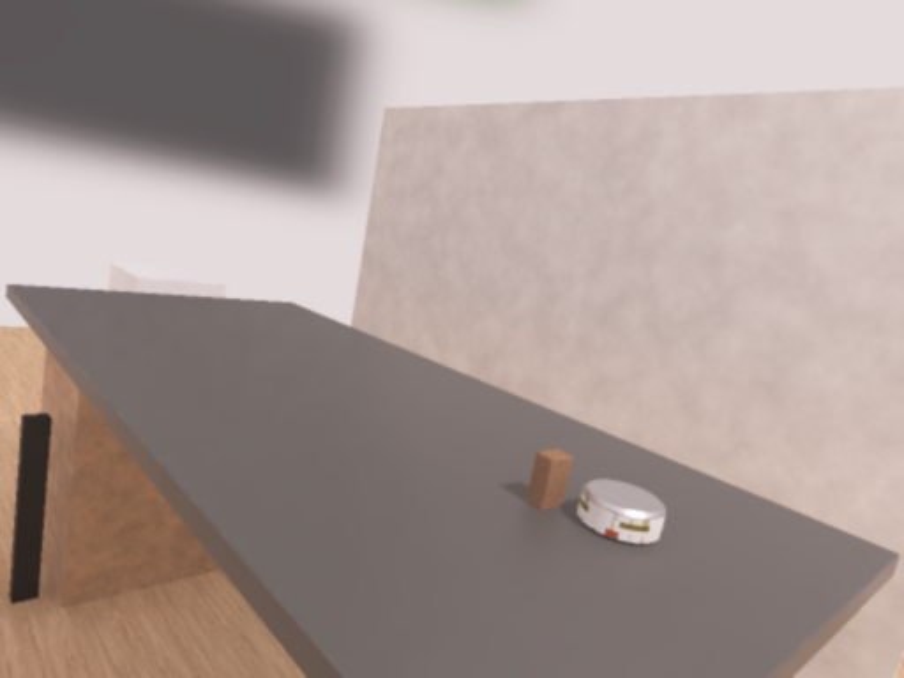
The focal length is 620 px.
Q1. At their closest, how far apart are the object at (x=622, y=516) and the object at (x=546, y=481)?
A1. 18 mm

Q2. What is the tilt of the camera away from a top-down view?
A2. 81°

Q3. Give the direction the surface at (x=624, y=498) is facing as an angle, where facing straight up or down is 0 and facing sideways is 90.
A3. 1°

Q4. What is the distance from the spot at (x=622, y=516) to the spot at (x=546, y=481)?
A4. 84 mm

